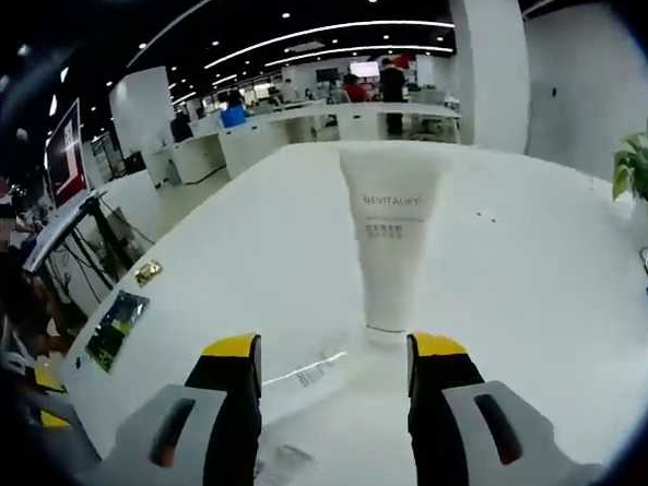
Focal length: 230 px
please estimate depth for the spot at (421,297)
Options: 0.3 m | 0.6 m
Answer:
0.3 m
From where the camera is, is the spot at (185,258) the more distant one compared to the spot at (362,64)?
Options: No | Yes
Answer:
No
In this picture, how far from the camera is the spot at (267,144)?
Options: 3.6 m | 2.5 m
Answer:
2.5 m
